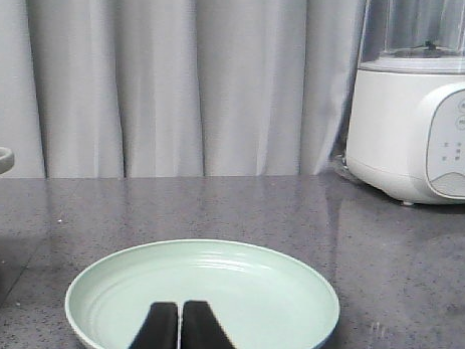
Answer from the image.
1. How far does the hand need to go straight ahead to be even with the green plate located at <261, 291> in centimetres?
25.8 centimetres.
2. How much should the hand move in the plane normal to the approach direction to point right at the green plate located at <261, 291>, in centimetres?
Right by 6.9 centimetres and down by 13.5 centimetres.
